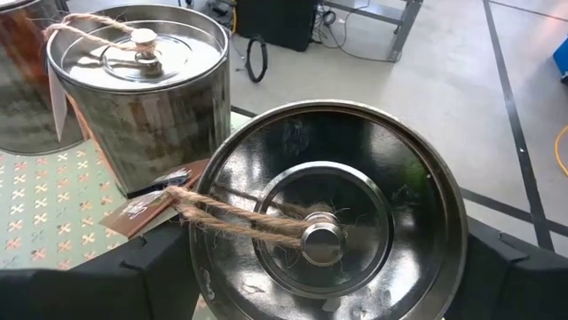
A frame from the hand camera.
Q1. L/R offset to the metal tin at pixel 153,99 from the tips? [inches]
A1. 2.4 inches left, more or less.

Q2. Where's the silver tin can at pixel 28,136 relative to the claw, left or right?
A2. Easy: left.

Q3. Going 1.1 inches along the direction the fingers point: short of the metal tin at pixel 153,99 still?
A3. nope

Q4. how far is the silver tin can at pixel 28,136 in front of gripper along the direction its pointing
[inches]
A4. 2.9 inches.

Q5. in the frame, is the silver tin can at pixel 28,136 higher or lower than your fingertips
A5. The silver tin can at pixel 28,136 is higher in the frame.

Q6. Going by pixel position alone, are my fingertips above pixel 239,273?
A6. Yep.

